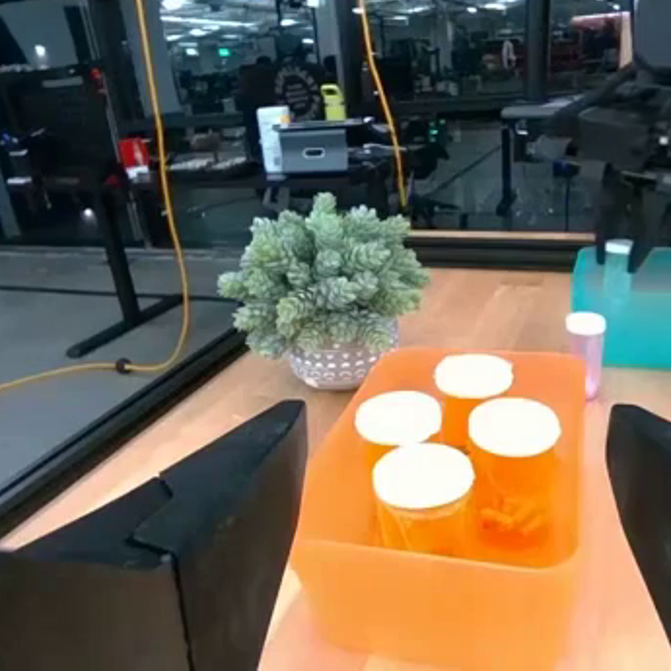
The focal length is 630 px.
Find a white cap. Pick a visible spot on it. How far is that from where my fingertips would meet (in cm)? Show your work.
Where the fingertips would meet: at (462, 437), depth ≈ 11.0 cm
White cap: at (423, 473), depth ≈ 28.6 cm
Ahead = object depth - fingertip depth = 28.6 - 11.0 = 17.6 cm
Right of the fingertips ≈ -0.2 cm
Down from the fingertips ≈ 4.7 cm
Straight-line distance = √(ahead² + right² + down²) = √(17.6² + (-0.2)² + 4.7²) = 18.2 cm
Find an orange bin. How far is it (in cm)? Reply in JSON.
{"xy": [461, 613], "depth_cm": 25.0}
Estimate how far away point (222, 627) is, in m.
0.07
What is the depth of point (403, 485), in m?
0.28
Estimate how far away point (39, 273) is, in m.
4.11
